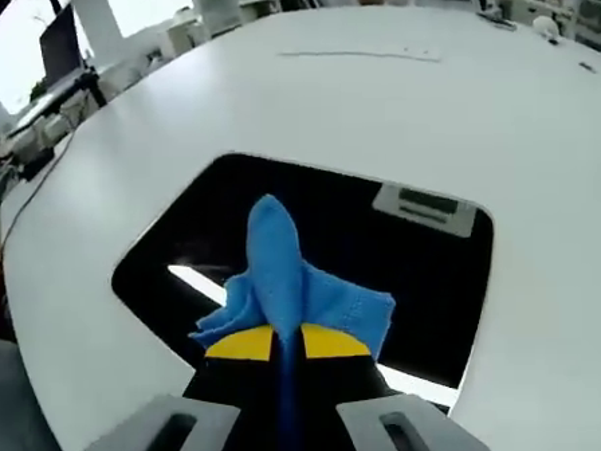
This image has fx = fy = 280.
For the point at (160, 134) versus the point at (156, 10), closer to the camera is the point at (160, 134).
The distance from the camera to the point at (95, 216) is 240 mm.
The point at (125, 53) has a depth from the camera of 3486 mm.
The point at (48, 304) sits 173 mm from the camera.
